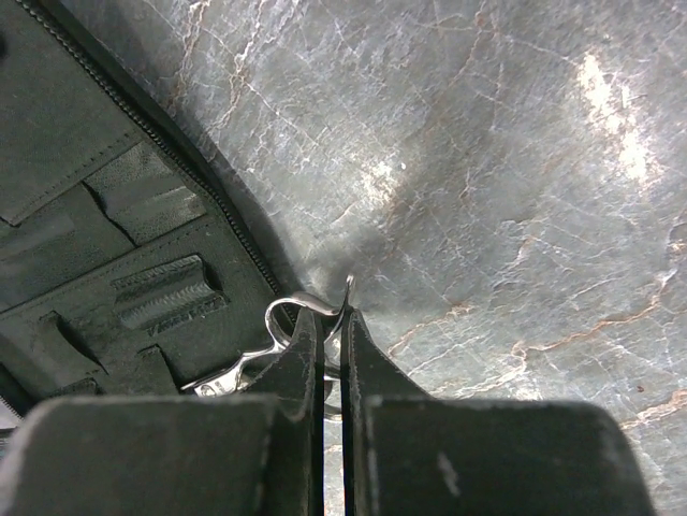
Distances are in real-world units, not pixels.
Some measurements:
**Give an estimate of the distance between the spot at (303, 303) and the spot at (115, 74).**
9.3 cm.

**How much distance separates the camera from the spot at (115, 74)?**
12.4 cm.

**The spot at (428, 143) is it farther from camera than the spot at (103, 263)? Yes or no?**
No.

**Taking depth into account, what's the distance between the spot at (103, 263) and the spot at (428, 143)?**
14.6 cm.

**The spot at (305, 215) is how far from the spot at (478, 475)?**
12.1 cm.

**What is the depth value of the spot at (478, 475)?**
3.0 cm.

**the depth at the spot at (626, 358)?**
13.0 cm.

**Is the spot at (305, 215) more distant from the camera than 30 cm? Yes or no?**
No.

